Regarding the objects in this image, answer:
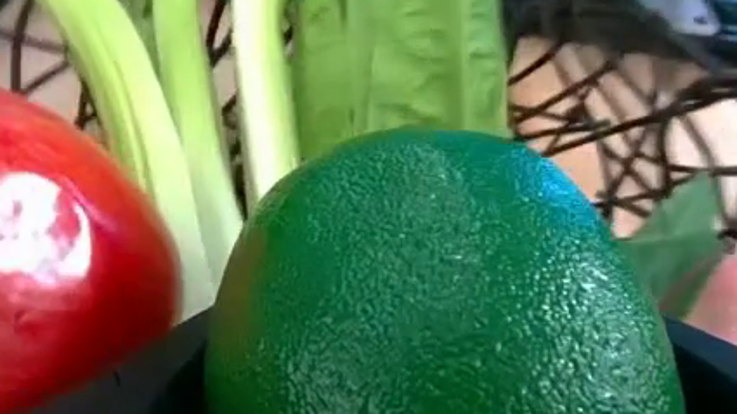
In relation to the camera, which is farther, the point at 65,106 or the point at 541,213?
the point at 65,106

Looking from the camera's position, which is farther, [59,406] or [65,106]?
[65,106]

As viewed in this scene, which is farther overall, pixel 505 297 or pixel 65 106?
pixel 65 106

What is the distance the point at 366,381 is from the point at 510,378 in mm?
16

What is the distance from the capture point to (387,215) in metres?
0.07

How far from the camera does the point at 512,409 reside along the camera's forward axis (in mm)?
61

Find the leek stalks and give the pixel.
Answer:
(163, 78)

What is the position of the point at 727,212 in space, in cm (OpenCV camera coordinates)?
(19.2, 0.3, 29.3)

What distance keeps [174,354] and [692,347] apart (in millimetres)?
74

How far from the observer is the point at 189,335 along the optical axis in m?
0.09

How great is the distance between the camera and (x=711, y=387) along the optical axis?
2.78 inches

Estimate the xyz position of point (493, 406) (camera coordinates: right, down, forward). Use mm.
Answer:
(14, 22, 61)

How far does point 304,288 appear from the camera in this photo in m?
0.07

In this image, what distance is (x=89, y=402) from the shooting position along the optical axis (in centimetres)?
6.6

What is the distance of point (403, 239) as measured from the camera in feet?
0.23

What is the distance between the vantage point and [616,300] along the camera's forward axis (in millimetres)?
70

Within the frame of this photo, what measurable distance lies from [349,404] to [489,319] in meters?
0.02
